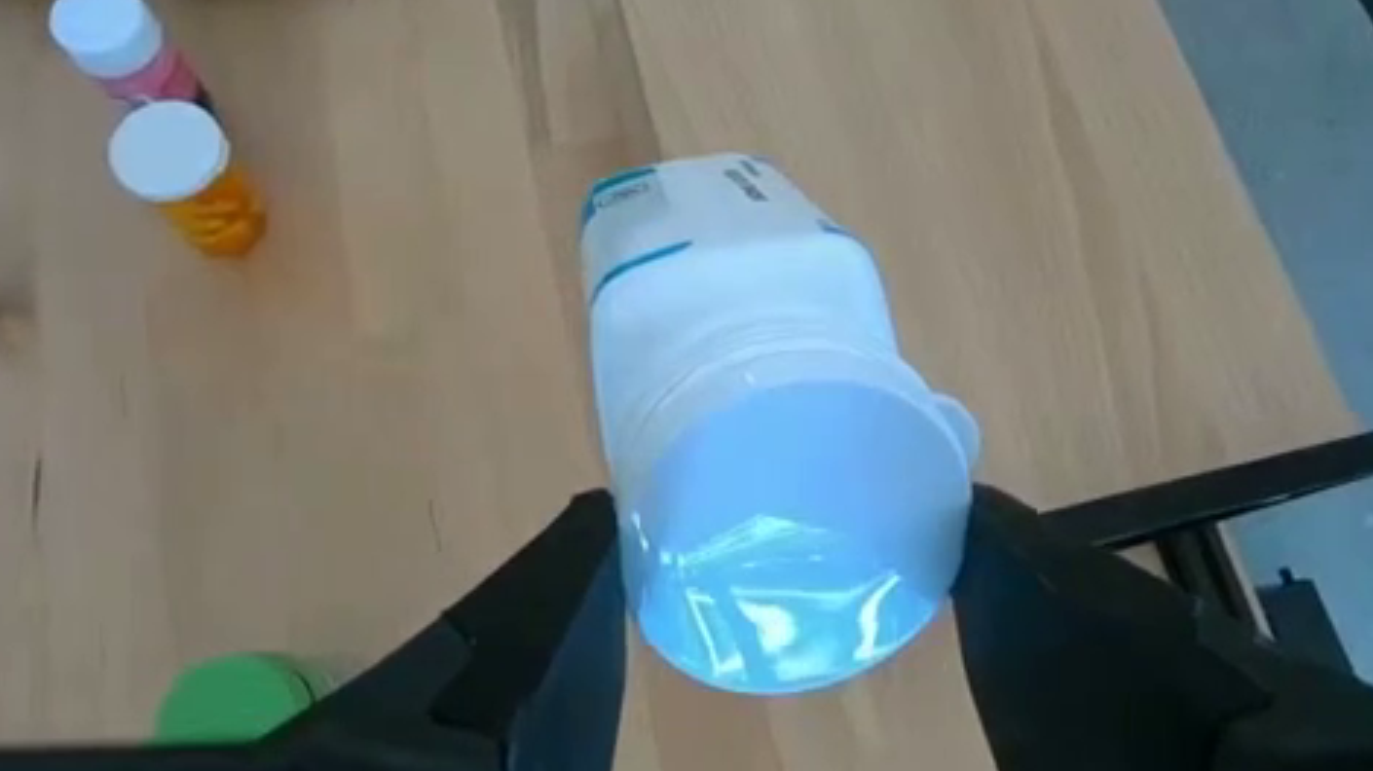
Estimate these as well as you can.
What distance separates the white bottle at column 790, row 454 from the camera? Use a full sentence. The photo places the white bottle at column 790, row 454 at a depth of 8.4 cm.
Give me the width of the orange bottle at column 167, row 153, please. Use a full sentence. The width across the orange bottle at column 167, row 153 works out to 3.9 cm.
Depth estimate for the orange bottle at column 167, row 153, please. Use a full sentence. The distance between the camera and the orange bottle at column 167, row 153 comes out to 38.9 cm.
